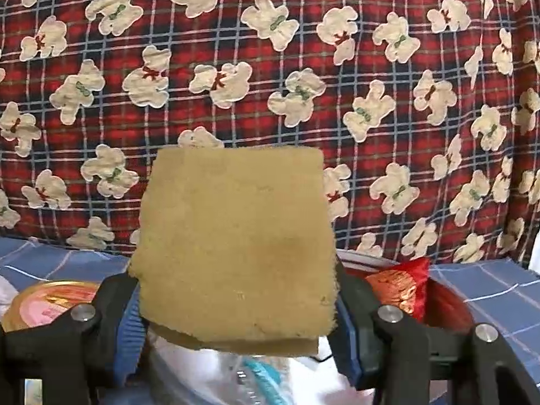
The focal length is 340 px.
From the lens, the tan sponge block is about 89 millimetres away.
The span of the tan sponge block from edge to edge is 56 millimetres.
